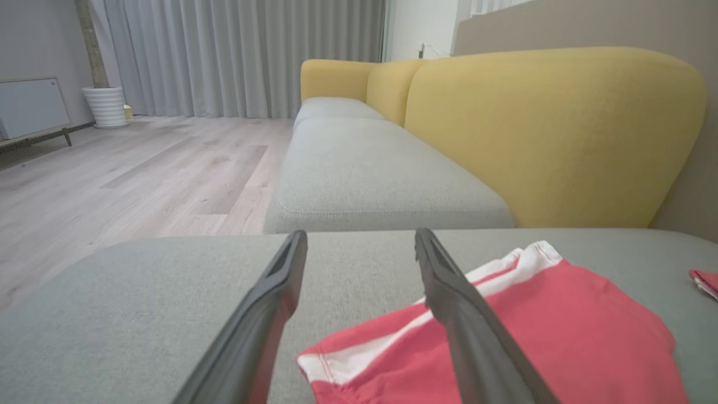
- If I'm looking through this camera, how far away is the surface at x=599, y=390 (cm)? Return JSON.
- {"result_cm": 17.0}
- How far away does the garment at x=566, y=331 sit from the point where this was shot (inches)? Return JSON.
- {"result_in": 8.7}
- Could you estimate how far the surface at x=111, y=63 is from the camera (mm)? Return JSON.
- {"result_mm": 2825}
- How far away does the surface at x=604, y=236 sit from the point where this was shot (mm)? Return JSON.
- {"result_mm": 436}
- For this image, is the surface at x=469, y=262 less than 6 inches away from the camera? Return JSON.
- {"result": false}
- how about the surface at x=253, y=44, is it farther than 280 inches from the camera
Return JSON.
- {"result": false}
